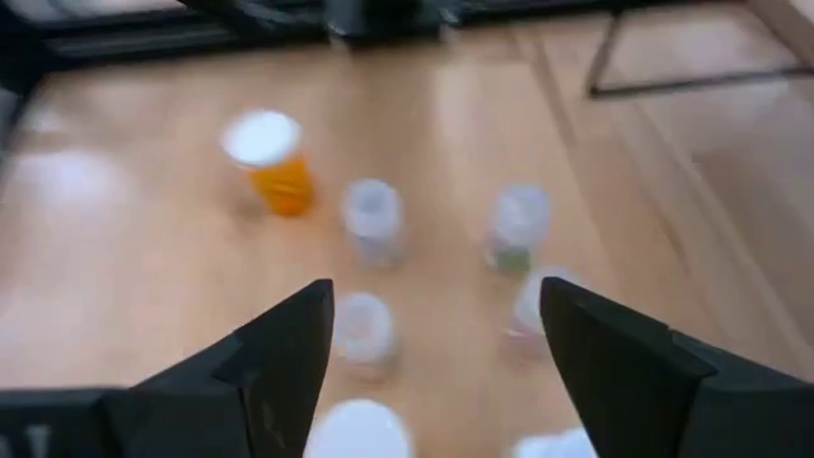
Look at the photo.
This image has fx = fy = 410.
- Please say if the orange bottle at (270, 159) is on the left or right of the tool. Reply in plain English.
- For the orange bottle at (270, 159), it's left.
- how far do the fingers have to go forward to get to the orange bottle at (270, 159)
Reply in plain English.
- About 6.1 inches, forward only.
